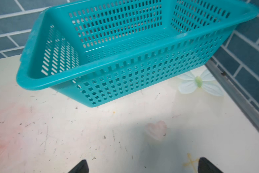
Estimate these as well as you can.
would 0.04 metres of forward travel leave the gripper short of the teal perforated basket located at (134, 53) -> Yes.
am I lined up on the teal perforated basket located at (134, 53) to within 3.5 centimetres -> No.
